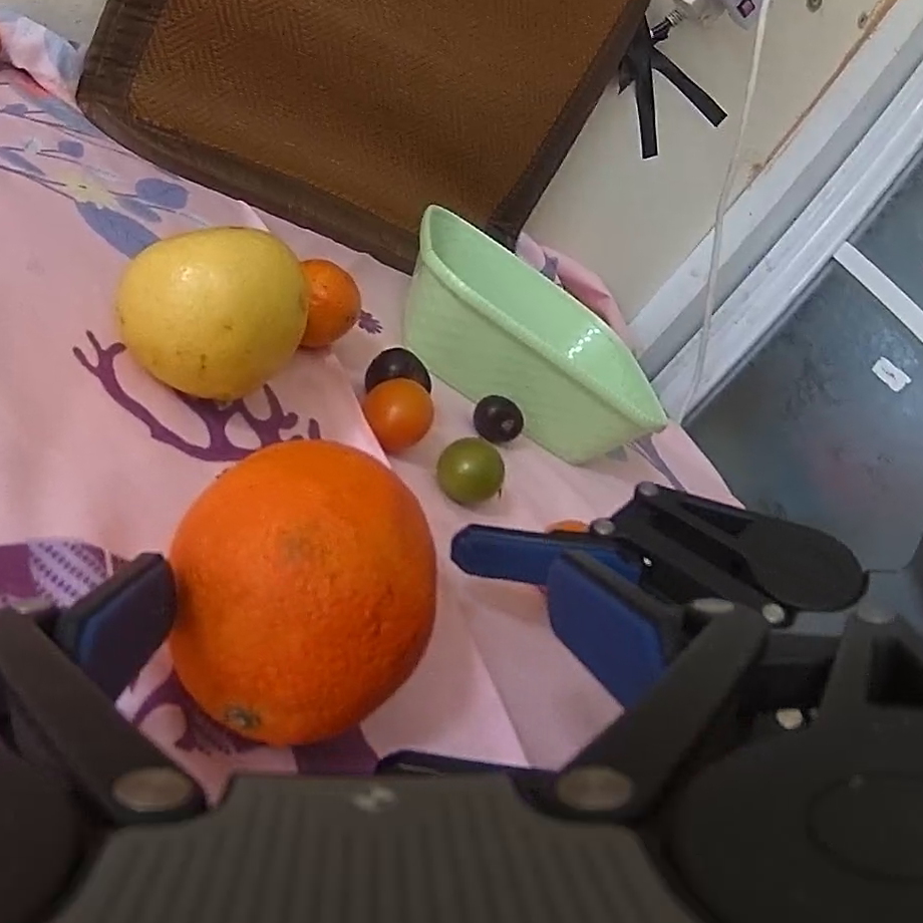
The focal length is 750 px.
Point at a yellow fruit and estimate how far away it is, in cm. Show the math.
Pixel: (213, 306)
Endpoints: (121, 328), (307, 301)
Size in pixels = sqrt((307 - 121)^2 + (328 - 301)^2) = 188 px
Physical size ≈ 6.2 cm
Depth = focal length * physical size / size in pixels = 750 * 6.2 / 188 = 24.7 cm
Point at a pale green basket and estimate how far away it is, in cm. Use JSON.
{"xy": [492, 324], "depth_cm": 37.7}
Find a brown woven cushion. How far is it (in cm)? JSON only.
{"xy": [374, 7], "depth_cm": 48.1}
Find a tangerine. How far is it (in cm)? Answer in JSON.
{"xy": [302, 560], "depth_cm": 14.4}
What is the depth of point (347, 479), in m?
0.16
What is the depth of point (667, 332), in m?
0.80
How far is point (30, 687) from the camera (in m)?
0.08
